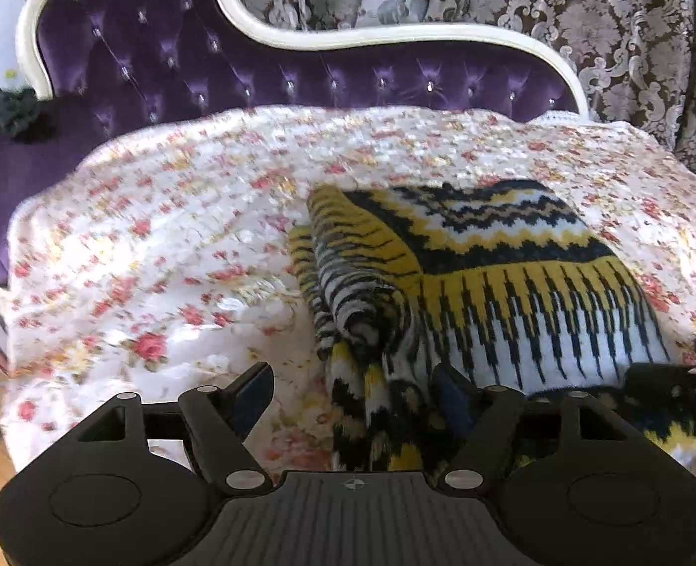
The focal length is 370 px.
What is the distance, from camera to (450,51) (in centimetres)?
60.6

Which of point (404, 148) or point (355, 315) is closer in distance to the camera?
point (355, 315)

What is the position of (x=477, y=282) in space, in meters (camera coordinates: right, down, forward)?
(0.064, 0.000, 0.175)

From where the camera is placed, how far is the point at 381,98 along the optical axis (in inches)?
26.16

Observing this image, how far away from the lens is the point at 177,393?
0.15 m

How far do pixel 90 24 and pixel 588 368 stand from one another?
0.88 m

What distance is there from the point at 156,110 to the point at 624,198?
0.83 m

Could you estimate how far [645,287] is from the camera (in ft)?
0.74

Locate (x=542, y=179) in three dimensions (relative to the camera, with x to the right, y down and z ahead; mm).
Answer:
(229, -122, 381)

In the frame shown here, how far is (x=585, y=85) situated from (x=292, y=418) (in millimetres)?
902

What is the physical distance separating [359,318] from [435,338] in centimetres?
3.4

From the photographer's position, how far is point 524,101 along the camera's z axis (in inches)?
25.10

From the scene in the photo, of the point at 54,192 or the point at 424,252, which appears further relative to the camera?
the point at 54,192

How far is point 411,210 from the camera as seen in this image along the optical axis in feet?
0.77

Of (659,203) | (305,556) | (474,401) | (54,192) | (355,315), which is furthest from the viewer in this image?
(54,192)

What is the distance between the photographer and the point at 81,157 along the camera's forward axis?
1.685ft

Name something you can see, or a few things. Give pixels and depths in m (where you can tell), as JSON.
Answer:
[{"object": "small knitted sweater", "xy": [496, 273], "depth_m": 0.178}, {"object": "dark cloth", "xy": [10, 108]}, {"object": "floral bedspread", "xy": [159, 262]}, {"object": "purple tufted headboard", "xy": [278, 69], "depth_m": 0.647}]

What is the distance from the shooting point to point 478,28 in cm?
58.9
